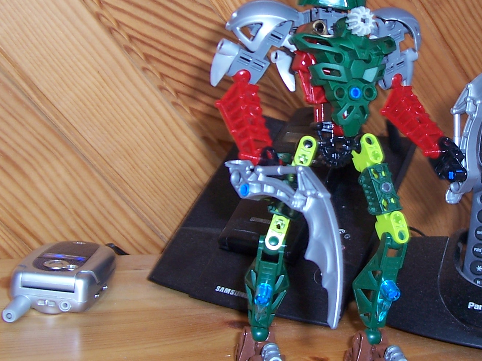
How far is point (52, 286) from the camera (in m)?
0.481
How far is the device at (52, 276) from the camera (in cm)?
49.3
